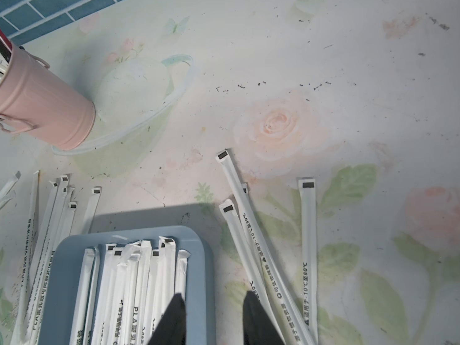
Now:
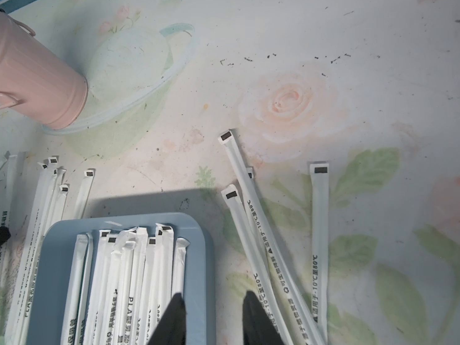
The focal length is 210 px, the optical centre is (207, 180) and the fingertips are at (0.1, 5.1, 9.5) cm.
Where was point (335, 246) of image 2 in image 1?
[323, 254]
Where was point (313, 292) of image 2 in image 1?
[304, 297]
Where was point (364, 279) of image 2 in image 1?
[349, 284]
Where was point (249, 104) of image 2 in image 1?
[242, 126]
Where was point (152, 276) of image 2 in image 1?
[155, 287]
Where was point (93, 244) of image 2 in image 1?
[100, 257]
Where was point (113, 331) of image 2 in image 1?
[119, 340]
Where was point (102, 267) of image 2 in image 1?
[108, 279]
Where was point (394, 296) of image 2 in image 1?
[377, 298]
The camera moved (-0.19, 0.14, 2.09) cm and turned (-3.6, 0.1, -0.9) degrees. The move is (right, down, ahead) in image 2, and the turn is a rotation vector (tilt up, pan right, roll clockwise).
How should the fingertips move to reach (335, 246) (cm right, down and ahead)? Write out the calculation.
Same point in image 1: (323, 254)
Lens distortion: small
Without the rotation = (323, 254) rotated by (3.6, -0.1, 0.9) degrees = (319, 241)
Shift in x = 319 − 335 = -16 px
Pixels from centre = 319 − 207 = 112 px
Depth = (focal length × move right − pixels from centre × move ahead) ÷ shift = (210 × (-0.19) − 112 × 2.09) ÷ (-16) = (-39.9 − 234.08) ÷ (-16) = -273.98 ÷ (-16) = 17.1 cm
Right of the camera ≈ 10.4 cm
Down from the camera ≈ 5.0 cm
Offset = (right, down, depth) − fingertips = (10.4, 5.0, 17.1) − (0.1, 5.1, 9.5) = (10.3, -0.1, 7.6) cm
Between the fingers? no
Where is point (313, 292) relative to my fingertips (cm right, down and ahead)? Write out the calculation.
Same point in image 1: (304, 297)
Lens distortion: small
Without the rotation = (304, 297) rotated by (3.6, -0.1, 0.9) degrees = (299, 282)
Shift in x = 299 − 313 = -14 px
Pixels from centre = 299 − 207 = 92 px
Depth = (focal length × move right − pixels from centre × move ahead) ÷ shift = (210 × (-0.19) − 92 × 2.09) ÷ (-14) = (-39.9 − 192.28) ÷ (-14) = -232.18 ÷ (-14) = 16.6 cm
Right of the camera ≈ 8.4 cm
Down from the camera ≈ 8.3 cm
Offset = (right, down, depth) − fingertips = (8.4, 8.3, 16.6) − (0.1, 5.1, 9.5) = (8.3, 3.2, 7.1) cm
Between the fingers? no
